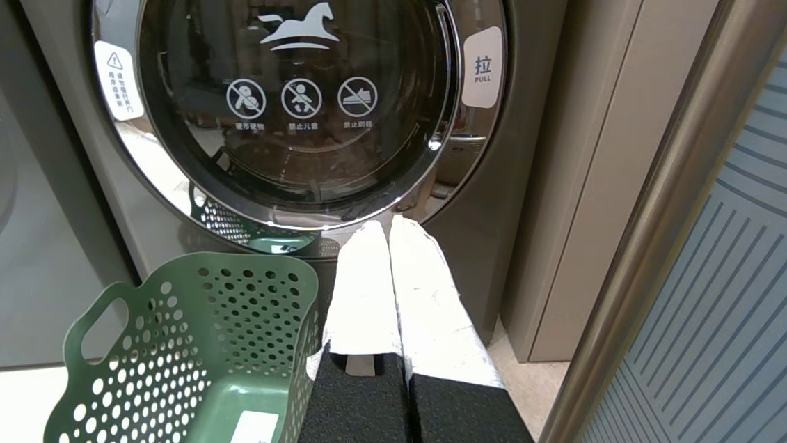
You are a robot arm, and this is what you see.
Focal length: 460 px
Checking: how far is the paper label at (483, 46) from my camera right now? 0.558 m
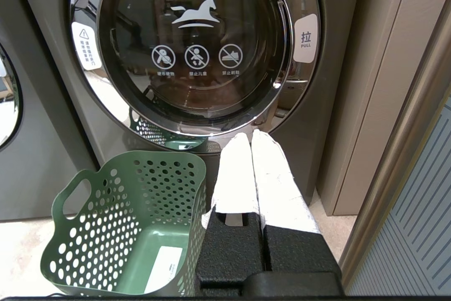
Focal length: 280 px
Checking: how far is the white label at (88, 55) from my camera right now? 0.592 m
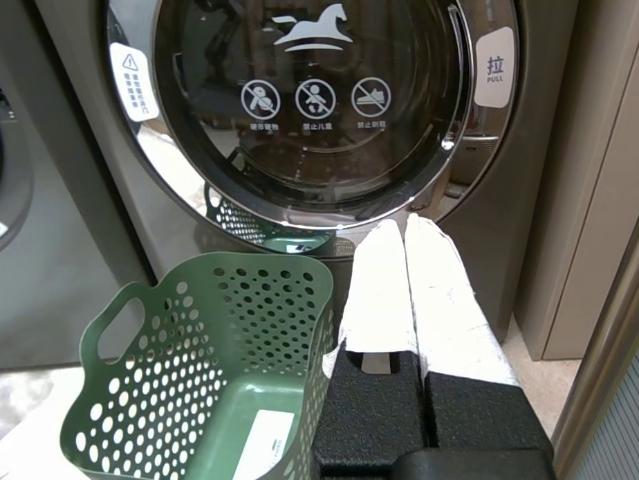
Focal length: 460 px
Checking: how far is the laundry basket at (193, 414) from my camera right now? 0.783 m
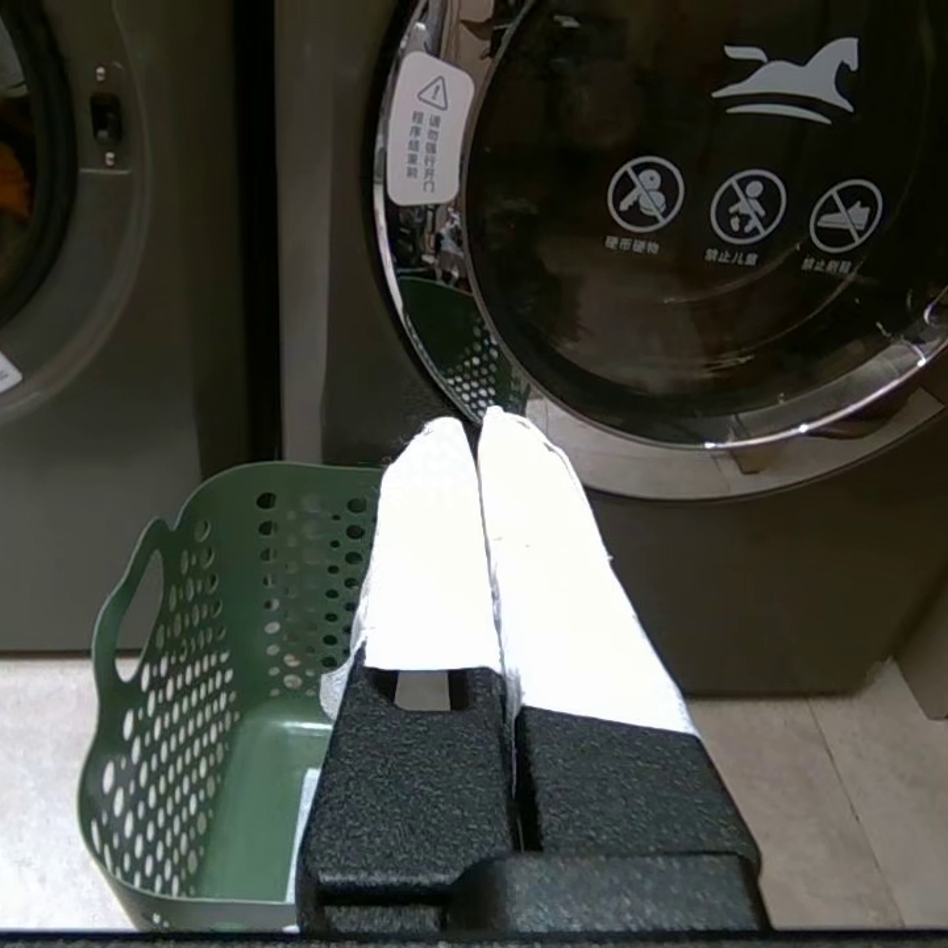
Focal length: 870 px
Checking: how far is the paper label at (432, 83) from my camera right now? 0.558 m
